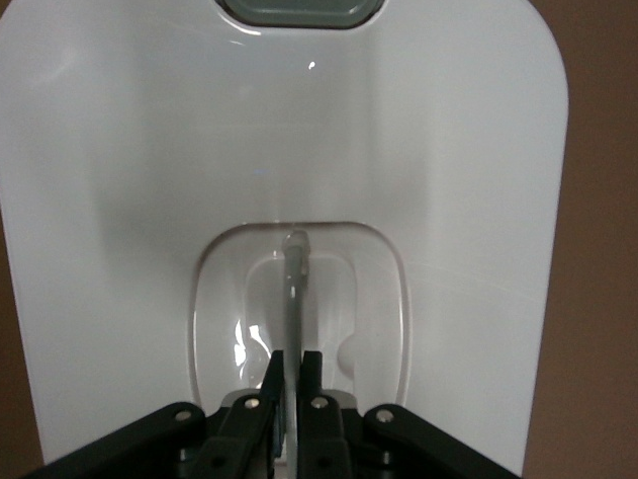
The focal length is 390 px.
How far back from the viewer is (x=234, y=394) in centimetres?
13.5

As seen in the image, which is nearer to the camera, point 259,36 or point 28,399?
point 259,36

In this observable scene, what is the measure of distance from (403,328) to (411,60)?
0.125 m

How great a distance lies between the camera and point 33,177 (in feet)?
0.533

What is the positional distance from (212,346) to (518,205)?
0.162 metres

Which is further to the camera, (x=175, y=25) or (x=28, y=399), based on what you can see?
(x=28, y=399)

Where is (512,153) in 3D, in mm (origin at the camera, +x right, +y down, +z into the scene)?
(90, -40, 182)

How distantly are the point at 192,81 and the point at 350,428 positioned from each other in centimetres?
14.3

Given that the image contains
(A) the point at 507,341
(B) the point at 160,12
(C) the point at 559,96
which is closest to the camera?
(B) the point at 160,12

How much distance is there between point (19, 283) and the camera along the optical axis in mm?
172

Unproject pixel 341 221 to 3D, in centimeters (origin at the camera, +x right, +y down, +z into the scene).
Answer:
(1.0, -0.8, 18.4)

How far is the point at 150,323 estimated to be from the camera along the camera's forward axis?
18.3 centimetres

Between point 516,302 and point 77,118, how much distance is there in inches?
8.58

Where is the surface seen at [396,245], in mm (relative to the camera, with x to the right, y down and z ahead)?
(37, 3, 188)

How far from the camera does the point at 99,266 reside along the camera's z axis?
0.573 feet

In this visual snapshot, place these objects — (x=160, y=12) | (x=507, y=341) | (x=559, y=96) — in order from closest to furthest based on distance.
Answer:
(x=160, y=12)
(x=559, y=96)
(x=507, y=341)

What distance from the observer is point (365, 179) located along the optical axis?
0.179 m

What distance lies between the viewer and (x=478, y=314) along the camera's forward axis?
19.6 cm

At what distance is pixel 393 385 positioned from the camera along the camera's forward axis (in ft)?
0.666

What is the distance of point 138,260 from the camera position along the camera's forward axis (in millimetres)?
177

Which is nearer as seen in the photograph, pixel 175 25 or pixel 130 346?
pixel 175 25

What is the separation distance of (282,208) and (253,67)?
0.198ft

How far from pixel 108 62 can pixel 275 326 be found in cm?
13.2
